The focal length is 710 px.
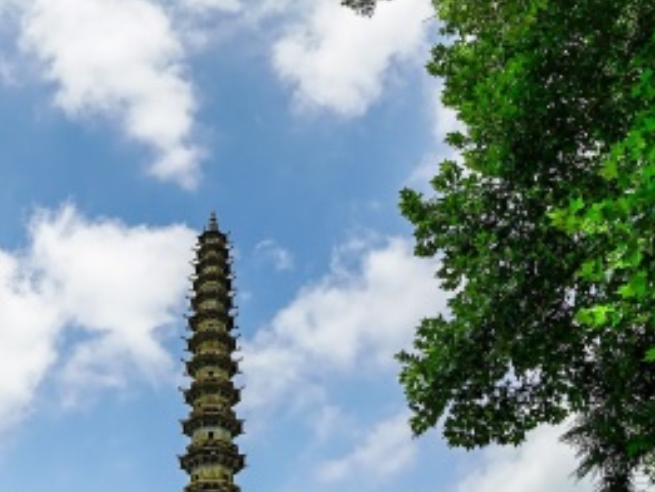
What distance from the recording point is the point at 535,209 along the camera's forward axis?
8954mm

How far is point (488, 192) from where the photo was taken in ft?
30.6

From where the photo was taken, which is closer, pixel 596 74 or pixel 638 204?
pixel 638 204

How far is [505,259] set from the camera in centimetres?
884

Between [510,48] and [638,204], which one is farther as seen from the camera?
[510,48]

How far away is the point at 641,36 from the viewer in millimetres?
8461

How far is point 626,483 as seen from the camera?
12.1 m

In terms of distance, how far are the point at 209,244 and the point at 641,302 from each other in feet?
96.0

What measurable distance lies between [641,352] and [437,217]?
285 centimetres

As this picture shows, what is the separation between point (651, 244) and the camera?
5895mm

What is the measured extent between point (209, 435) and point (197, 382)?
2.54m

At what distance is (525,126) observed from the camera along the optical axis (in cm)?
870

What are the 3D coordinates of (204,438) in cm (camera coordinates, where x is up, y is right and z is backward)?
(-776, -512, -2797)

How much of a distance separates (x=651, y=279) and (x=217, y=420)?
24258 mm

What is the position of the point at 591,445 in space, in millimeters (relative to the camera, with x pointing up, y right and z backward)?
(-3224, 4076, -12143)

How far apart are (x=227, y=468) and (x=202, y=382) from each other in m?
3.83

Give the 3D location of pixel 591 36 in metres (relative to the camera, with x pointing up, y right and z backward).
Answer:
(2.30, 2.80, -8.52)

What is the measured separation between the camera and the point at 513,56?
8617mm

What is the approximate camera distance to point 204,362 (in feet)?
98.9

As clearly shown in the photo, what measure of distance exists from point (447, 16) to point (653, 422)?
515 centimetres
